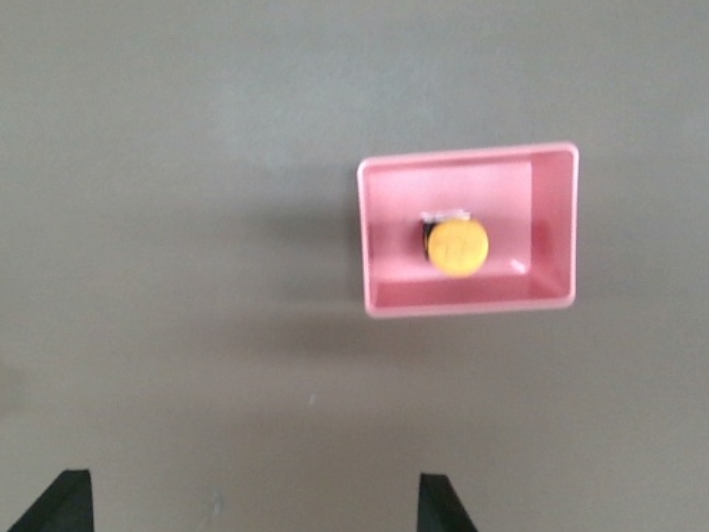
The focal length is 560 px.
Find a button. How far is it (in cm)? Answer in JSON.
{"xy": [459, 247], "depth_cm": 36.6}
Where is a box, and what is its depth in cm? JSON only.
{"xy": [552, 214], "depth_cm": 40.6}
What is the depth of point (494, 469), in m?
0.484
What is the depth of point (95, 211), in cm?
46.9
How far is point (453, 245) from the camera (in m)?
0.367
